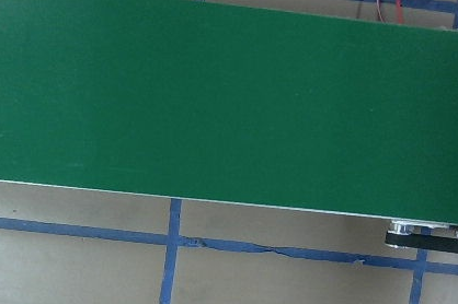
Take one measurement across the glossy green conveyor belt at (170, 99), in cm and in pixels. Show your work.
Actual size ≈ 14.7 cm
Edges: (161, 194), (180, 0)
Size in the image = √((180 - 161)² + (194 - 0)²) = 195 px
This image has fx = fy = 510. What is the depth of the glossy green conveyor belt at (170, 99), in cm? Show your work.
Distance from the camera = focal length · actual size / size in the image = 510 · 14.7 / 195 = 38.4 cm
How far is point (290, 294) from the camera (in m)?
0.481
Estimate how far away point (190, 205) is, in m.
0.467
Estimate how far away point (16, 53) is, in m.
0.379
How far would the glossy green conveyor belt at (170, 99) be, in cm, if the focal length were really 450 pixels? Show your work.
Distance from the camera = focal length · actual size / size in the image = 450 · 14.7 / 195 = 33.9 cm
